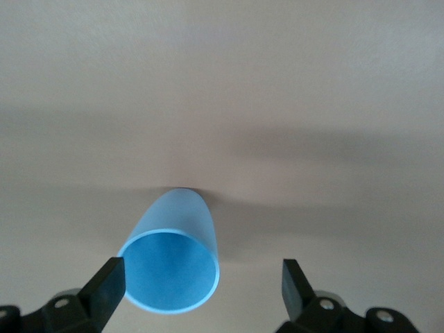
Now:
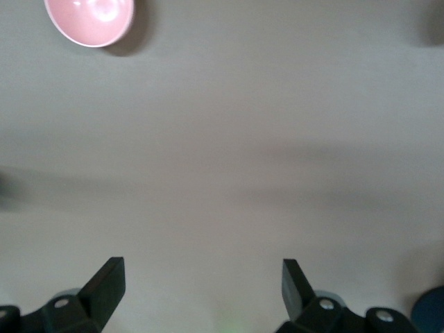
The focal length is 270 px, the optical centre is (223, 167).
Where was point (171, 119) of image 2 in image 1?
[24, 56]
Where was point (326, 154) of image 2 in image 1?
[330, 135]
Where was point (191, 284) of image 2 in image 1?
out of view
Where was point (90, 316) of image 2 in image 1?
on the gripper
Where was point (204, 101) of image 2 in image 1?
[87, 19]
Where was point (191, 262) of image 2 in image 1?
hidden
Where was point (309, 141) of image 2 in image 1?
[299, 108]
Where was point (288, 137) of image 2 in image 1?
[258, 100]
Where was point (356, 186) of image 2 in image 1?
[381, 197]
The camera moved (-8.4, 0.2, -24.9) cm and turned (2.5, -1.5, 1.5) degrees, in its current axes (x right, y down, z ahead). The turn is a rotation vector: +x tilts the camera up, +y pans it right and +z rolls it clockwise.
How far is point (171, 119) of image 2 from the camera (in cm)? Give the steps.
In image 1: (24, 56)
Lens distortion: small
Corrected for the turn = (24, 56) rotated by (-2.5, 1.5, -1.5) degrees = (35, 76)
Parallax in x = 35 - 171 = -136 px
Pixels from centre = 35 - 223 = -188 px
Depth = (focal length * move right - pixels from centre * move ahead) / parallax = (270 * (-8.4) - (-188) * (-24.9)) / (-136) = (-2268 - 4681.2) / (-136) = -6949.2 / (-136) = 51.1 cm
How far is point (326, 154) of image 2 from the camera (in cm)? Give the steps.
In image 1: (330, 135)
Lens distortion: small
Corrected for the turn = (330, 135) rotated by (-2.5, 1.5, -1.5) degrees = (337, 144)
Parallax in x = 337 - 326 = 11 px
Pixels from centre = 337 - 223 = 114 px
Depth = (focal length * move right - pixels from centre * move ahead) / parallax = (270 * (-8.4) - 114 * (-24.9)) / 11 = (-2268 - (-2838.6)) / 11 = 570.6 / 11 = 51.9 cm
